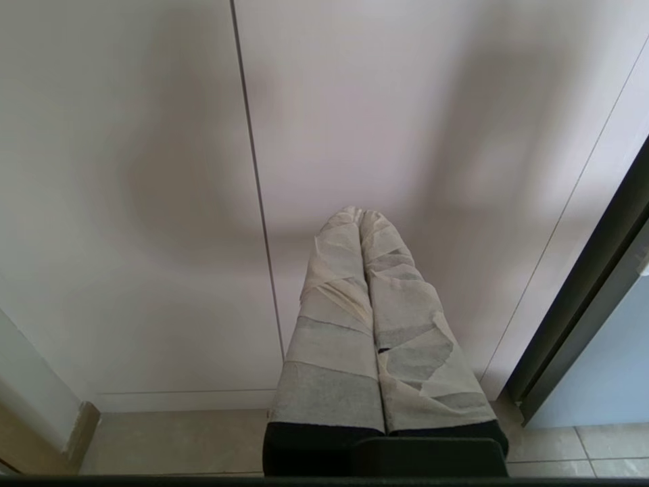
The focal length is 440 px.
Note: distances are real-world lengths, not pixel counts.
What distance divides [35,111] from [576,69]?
626 millimetres

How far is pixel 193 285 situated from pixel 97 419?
1.800ft

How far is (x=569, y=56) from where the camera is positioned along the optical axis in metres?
0.513

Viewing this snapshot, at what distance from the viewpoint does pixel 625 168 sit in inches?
25.06

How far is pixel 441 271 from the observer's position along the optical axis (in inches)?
30.11

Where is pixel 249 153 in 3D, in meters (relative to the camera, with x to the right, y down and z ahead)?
(-0.096, -0.116, 0.573)

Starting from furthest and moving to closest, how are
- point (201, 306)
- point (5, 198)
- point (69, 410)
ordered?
point (69, 410), point (201, 306), point (5, 198)

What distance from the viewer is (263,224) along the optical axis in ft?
2.166

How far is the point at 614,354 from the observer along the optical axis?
2.752 ft

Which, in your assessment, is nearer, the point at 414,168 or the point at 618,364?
the point at 414,168

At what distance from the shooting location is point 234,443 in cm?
102.4

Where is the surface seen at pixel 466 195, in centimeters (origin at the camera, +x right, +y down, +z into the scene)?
(20.2, -6.9, 64.8)

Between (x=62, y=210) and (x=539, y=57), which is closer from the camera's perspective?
(x=539, y=57)

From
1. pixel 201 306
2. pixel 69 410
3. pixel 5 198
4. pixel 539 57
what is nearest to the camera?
pixel 539 57

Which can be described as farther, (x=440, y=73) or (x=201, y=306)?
(x=201, y=306)

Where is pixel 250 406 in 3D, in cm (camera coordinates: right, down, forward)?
(-17.9, 39.0, 107.1)

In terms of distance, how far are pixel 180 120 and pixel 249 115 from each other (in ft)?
0.270

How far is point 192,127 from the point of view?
542 mm

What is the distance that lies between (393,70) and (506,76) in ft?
0.438

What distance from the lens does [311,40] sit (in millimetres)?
480

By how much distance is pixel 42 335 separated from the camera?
807mm

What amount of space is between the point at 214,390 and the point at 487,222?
693 millimetres

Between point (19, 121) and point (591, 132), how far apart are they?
2.320ft
